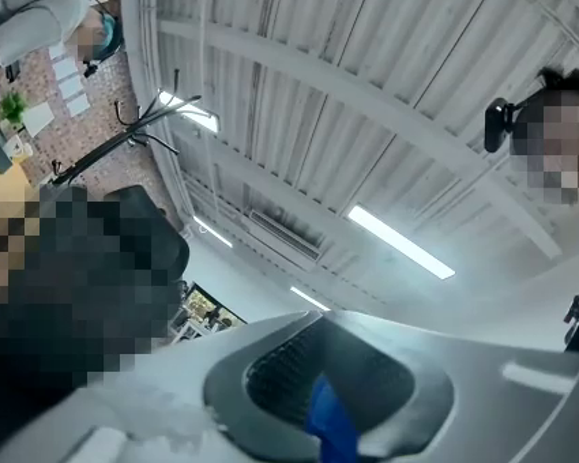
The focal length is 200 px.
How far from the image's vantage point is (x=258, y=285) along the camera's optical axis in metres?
4.631

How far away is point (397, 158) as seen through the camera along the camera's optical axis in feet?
5.491

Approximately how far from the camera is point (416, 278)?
2699 mm

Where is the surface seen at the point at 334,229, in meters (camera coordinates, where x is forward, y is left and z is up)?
(2.688, -0.594, 0.021)

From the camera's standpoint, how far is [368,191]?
7.024 feet

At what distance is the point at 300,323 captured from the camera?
0.319ft

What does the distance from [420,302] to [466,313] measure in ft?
2.750

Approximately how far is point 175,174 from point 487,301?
554.1cm

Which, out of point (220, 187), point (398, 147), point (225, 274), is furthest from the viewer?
point (225, 274)

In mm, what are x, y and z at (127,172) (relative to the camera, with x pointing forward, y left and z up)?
(3035, 2808, 923)

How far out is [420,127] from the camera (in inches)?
46.51

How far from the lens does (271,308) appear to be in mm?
4467

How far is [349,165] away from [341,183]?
0.285 m

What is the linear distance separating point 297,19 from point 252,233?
3.228 metres

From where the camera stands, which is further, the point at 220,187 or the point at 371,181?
the point at 220,187

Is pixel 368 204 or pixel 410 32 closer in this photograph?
pixel 410 32

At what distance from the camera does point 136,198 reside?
1.901 feet

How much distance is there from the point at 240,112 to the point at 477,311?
415.1cm

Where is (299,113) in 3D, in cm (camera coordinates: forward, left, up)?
(191.2, -7.6, 121.3)

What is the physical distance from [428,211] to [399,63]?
147.5 cm

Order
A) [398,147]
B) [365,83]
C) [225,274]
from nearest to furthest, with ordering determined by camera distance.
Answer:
[365,83] < [398,147] < [225,274]

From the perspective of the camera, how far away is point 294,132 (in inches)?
83.22

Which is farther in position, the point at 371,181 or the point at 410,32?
the point at 371,181
